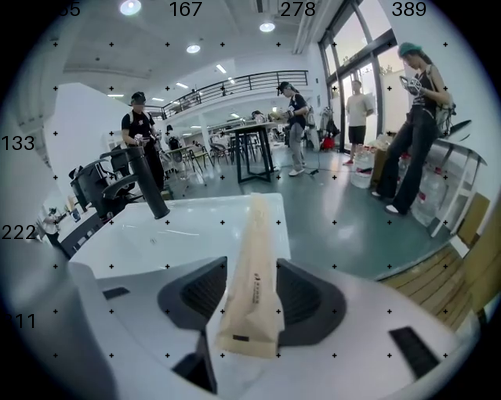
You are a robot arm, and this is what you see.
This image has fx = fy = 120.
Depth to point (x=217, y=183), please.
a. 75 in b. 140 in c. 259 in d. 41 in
a
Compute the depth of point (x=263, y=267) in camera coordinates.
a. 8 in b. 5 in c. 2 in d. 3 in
b
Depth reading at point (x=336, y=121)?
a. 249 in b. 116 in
b
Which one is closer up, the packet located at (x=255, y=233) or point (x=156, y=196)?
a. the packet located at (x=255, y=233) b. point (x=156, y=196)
a
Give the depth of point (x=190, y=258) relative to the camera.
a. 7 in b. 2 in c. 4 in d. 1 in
a
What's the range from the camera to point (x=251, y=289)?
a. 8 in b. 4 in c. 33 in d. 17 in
b
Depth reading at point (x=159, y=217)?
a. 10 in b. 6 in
a
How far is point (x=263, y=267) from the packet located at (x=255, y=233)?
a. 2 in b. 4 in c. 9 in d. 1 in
a
